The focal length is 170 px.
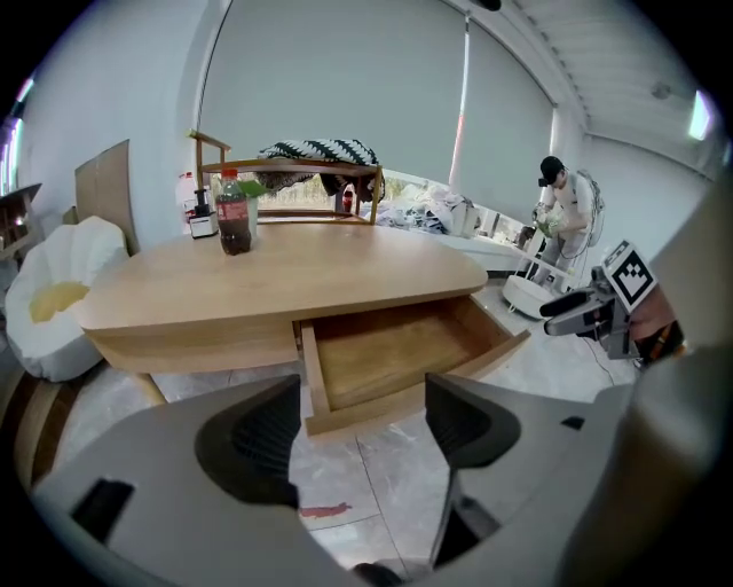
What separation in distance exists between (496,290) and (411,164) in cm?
134.5

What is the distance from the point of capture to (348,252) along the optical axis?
36.4cm

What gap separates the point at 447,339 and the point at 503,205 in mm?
1961

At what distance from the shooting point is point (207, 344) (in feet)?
0.634

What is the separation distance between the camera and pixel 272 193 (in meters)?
0.718

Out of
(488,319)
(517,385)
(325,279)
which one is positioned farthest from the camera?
(517,385)

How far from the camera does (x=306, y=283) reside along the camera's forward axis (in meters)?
0.235

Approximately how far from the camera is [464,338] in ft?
1.083

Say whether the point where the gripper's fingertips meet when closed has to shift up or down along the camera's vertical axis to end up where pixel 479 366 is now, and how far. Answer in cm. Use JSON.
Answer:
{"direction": "down", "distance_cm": 4.4}

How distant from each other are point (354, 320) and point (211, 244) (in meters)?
0.403

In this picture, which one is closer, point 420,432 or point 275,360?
point 275,360

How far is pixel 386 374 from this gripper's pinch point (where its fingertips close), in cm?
15.8

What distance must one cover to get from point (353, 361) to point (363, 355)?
0.067 feet

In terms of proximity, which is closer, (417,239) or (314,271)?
(314,271)

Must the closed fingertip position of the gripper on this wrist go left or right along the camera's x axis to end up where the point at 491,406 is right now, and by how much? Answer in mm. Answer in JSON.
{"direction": "right", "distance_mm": 36}

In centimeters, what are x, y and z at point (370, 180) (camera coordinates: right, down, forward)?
(1.7, -49.5, 67.8)

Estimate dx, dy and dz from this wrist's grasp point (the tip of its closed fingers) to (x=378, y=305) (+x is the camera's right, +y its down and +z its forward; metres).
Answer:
(0.008, -0.038, 0.117)

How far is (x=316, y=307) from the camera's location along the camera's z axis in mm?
194

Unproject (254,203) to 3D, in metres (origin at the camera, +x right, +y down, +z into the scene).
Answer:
(-0.302, -0.246, 0.391)

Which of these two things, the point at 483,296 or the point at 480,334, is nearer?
the point at 480,334

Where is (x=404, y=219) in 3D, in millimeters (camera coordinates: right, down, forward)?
(256, -500, 1095)

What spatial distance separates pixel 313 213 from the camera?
86.2 cm

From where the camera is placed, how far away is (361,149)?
51.3 centimetres

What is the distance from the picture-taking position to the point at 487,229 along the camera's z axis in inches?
65.08

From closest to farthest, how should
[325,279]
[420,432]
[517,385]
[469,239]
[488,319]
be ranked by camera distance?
[325,279] < [488,319] < [420,432] < [517,385] < [469,239]

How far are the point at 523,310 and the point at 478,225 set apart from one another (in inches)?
29.63

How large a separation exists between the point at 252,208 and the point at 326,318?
368mm
